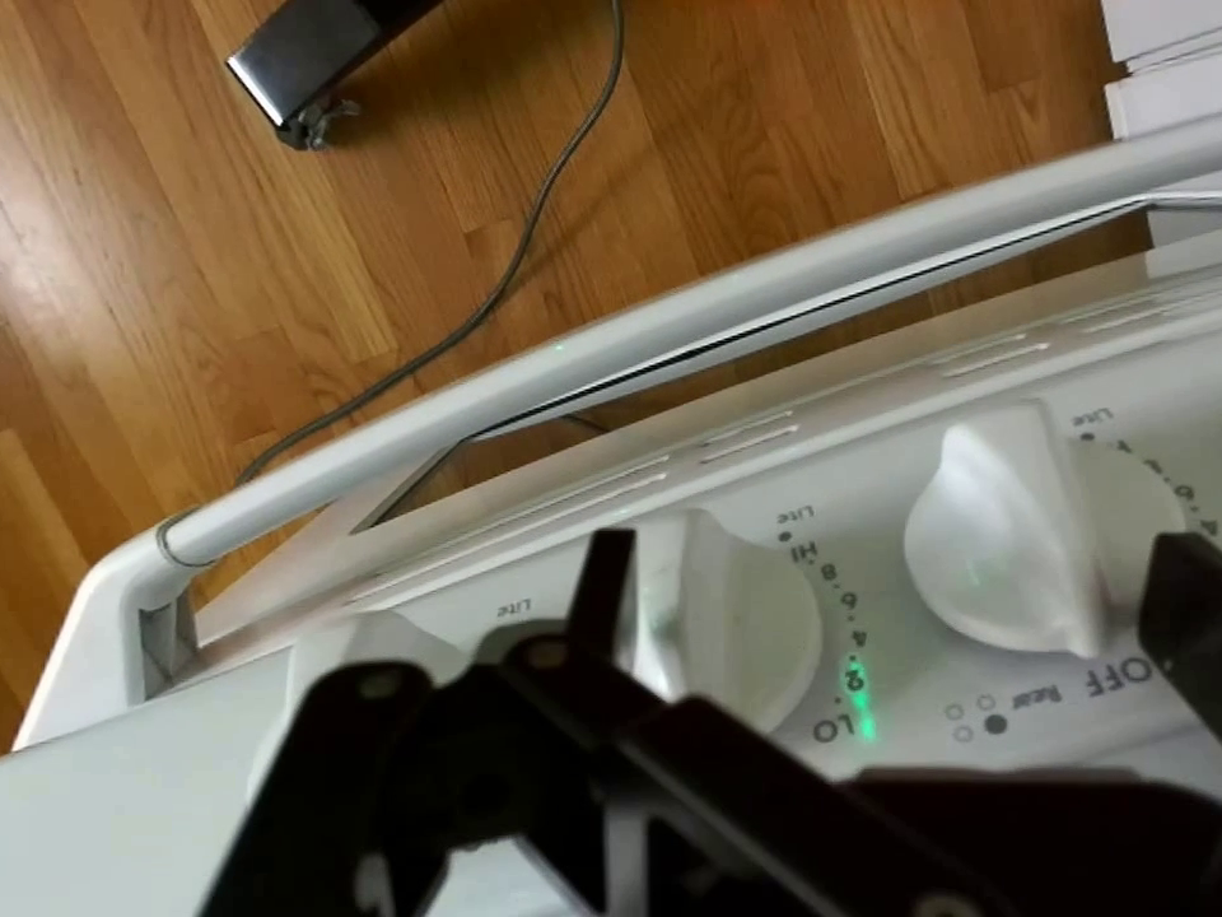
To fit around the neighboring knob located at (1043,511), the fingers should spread 4.4 centimetres.
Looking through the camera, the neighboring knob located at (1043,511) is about 16.2 centimetres away.
